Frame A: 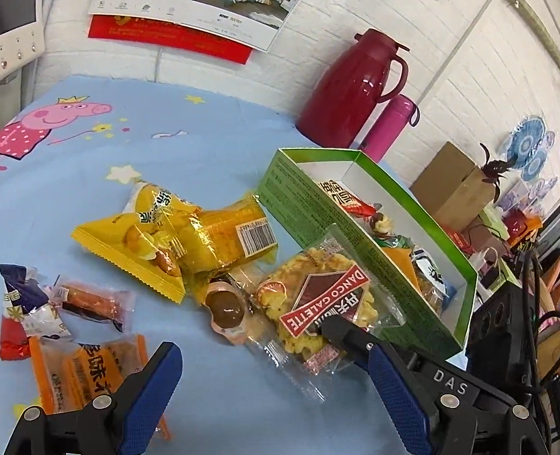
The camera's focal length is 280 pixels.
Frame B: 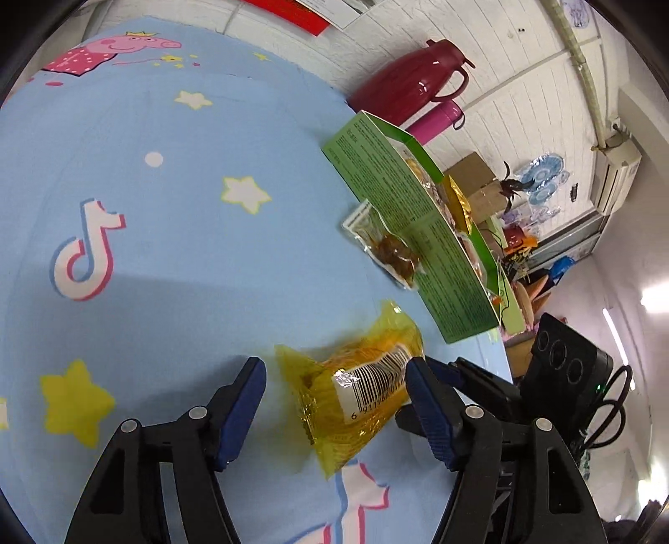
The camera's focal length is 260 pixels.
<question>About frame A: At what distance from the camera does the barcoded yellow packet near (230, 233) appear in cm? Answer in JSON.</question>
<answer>{"value_cm": 19.7}</answer>
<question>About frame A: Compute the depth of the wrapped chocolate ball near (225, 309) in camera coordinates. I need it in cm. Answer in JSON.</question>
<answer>{"value_cm": 18.5}</answer>
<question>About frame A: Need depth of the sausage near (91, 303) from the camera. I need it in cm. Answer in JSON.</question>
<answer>{"value_cm": 14.6}</answer>
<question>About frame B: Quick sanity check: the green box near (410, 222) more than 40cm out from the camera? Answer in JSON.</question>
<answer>{"value": false}</answer>
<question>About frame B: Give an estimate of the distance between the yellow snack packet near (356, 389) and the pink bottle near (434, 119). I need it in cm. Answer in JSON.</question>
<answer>{"value_cm": 64.4}</answer>
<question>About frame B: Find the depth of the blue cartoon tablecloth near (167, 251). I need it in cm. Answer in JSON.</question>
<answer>{"value_cm": 11.4}</answer>
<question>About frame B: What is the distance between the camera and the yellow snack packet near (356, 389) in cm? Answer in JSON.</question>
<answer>{"value_cm": 11.0}</answer>
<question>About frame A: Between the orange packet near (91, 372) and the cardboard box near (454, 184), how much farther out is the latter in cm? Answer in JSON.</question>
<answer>{"value_cm": 65.9}</answer>
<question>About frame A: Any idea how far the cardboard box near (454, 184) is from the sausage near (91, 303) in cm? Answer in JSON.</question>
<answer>{"value_cm": 94.2}</answer>
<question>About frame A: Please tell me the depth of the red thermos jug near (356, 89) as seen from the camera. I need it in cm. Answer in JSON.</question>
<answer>{"value_cm": 51.4}</answer>
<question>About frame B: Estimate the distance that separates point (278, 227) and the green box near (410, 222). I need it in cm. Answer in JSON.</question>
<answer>{"value_cm": 14.2}</answer>
